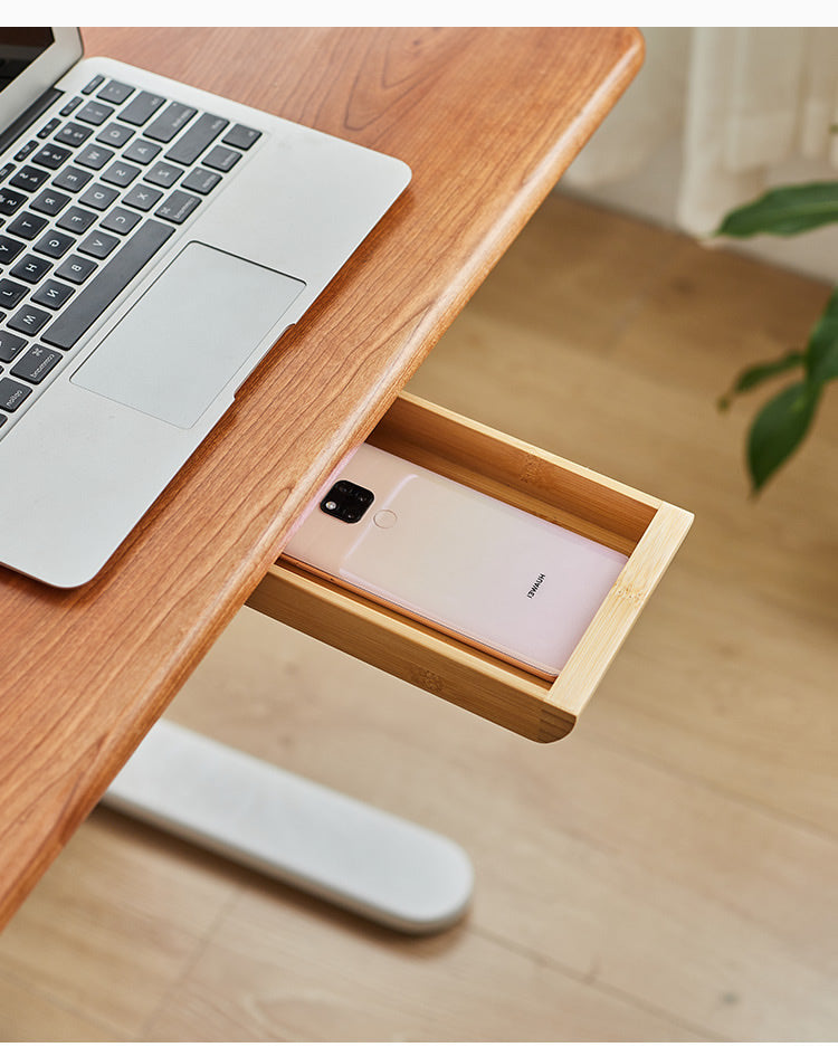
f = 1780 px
- Depth of the keyboard key seen at [107, 284] from the viewer, in m?
- Roughly 0.92 meters.
- Depth of the pink smartphone seen at [457, 558] from the viewer, in m?
- Roughly 1.01 meters.
- Depth of the spot at pixel [796, 497] from the viewer, in m?
- Roughly 1.69 meters.
- Depth of the white desk leg seen at [294, 830] from the viewer, in m?
- Roughly 1.44 meters.
- Depth of the green plant leaf seen at [780, 429] from the viewer, in m?
- Roughly 1.48 meters.
- Depth of the spot at pixel [588, 786] from the viewer, in m?
- Roughly 1.51 meters.
